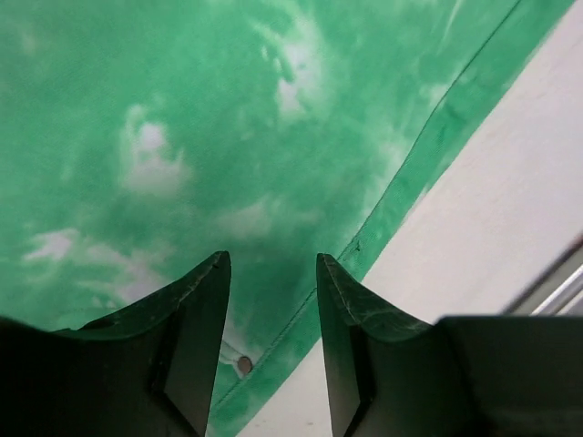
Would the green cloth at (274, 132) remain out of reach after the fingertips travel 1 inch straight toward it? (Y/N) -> Y
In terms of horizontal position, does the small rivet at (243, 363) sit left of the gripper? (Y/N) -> Y
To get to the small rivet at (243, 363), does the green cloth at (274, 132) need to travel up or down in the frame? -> down
